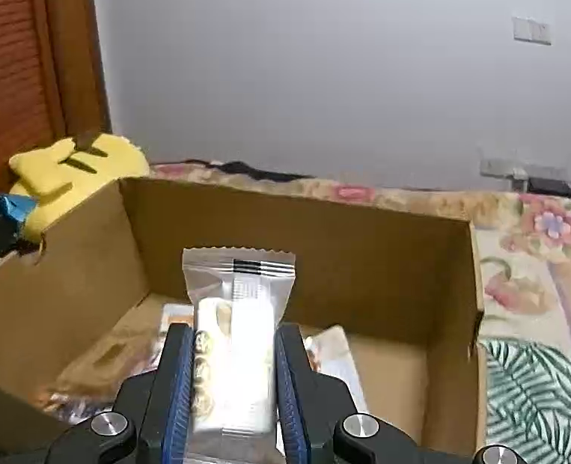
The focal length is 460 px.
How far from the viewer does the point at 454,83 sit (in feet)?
5.706

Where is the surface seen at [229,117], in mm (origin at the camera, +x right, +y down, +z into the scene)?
(-252, -527, 2058)

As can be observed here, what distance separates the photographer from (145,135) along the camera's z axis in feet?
7.263

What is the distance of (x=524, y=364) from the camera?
0.350 meters

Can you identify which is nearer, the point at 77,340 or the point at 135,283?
the point at 77,340

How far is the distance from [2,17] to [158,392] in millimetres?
1110

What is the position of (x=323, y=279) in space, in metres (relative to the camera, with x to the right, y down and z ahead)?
(0.032, 0.039, 0.377)

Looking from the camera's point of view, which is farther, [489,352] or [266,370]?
[489,352]

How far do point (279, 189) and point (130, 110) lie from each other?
4.196 ft

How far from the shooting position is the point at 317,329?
0.400 meters

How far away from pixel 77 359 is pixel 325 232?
8.56 inches

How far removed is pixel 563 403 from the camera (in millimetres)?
309

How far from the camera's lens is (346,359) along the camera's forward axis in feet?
1.119

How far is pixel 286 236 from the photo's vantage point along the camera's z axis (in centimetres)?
37.0

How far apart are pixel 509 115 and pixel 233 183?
4.082 ft

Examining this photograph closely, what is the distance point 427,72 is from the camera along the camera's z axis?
1.747 m

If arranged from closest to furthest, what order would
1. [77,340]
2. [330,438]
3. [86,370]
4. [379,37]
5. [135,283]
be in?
1. [330,438]
2. [86,370]
3. [77,340]
4. [135,283]
5. [379,37]

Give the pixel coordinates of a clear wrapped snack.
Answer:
(235, 343)
